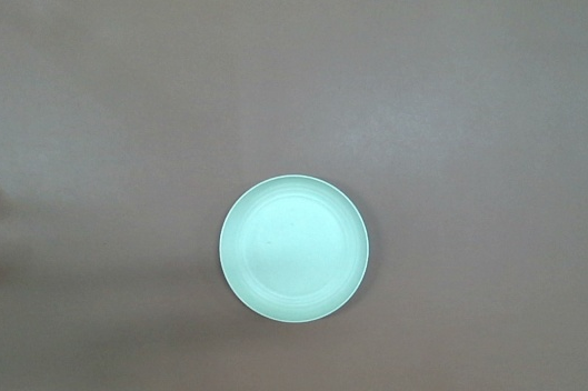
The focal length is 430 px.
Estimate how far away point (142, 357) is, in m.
0.695
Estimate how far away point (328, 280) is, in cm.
66.3
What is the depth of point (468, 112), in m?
0.630
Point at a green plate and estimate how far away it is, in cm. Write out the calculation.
Position in the image: (295, 237)
Endpoints: (220, 248), (368, 248)
Size in pixels = 368 − 220 = 148 px
Actual size ≈ 22.2 cm
Depth = focal length × actual size / size in pixels = 430 × 22.2 / 148 = 64.5 cm
